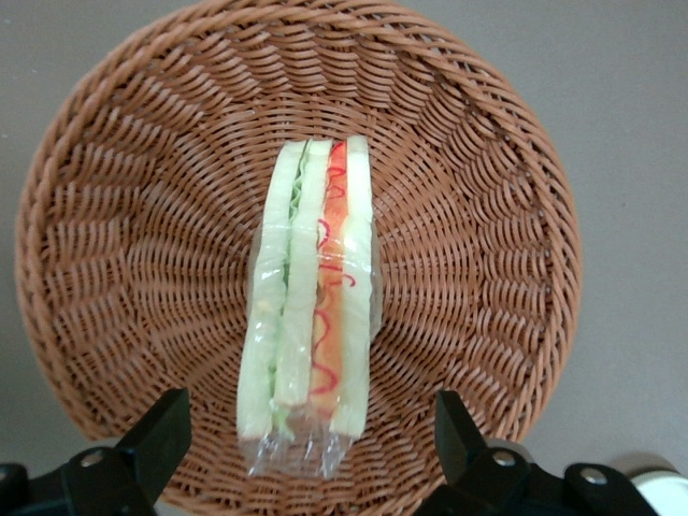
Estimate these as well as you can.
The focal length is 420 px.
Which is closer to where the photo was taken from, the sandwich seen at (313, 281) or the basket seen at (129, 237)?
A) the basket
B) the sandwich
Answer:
B)
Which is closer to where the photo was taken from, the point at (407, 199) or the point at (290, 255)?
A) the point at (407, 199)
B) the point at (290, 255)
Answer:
B)
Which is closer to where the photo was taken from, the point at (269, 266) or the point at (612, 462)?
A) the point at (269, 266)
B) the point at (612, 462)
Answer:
A)
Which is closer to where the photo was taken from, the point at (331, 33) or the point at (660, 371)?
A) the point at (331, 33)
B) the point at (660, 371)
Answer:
A)
